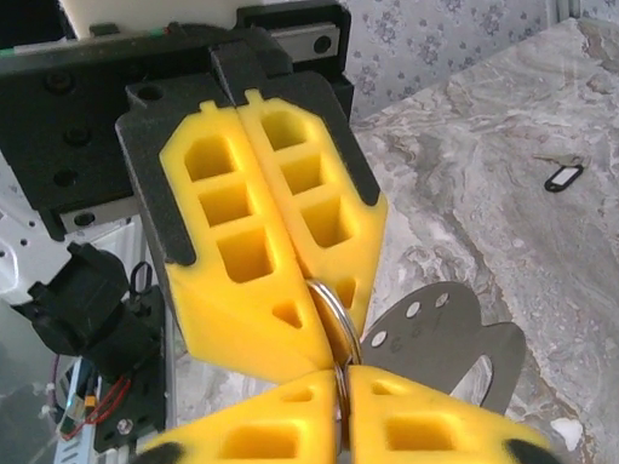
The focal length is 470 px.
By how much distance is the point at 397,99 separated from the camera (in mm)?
789

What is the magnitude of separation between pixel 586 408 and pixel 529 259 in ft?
0.471

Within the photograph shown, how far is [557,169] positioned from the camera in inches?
19.31

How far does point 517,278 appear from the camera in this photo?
416 mm

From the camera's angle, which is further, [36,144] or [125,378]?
[125,378]

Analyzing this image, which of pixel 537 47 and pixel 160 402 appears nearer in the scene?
pixel 160 402

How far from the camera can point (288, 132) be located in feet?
0.378

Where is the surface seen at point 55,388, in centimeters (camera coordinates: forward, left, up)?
(54.8, 28.2, -17.3)

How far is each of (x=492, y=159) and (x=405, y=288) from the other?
206mm

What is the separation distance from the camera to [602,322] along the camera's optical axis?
356 millimetres

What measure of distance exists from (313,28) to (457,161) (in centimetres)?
46.0

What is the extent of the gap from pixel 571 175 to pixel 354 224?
1.499 ft

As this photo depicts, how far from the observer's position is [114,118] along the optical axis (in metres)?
0.124

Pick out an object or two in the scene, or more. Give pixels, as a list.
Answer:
- keyring [336,310]

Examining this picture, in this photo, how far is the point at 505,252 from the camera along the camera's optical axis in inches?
17.36

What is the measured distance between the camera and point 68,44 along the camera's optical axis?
0.115 m

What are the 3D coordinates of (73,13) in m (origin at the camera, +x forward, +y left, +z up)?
(0.118, 0.059, 0.054)

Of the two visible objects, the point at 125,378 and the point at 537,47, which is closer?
the point at 125,378
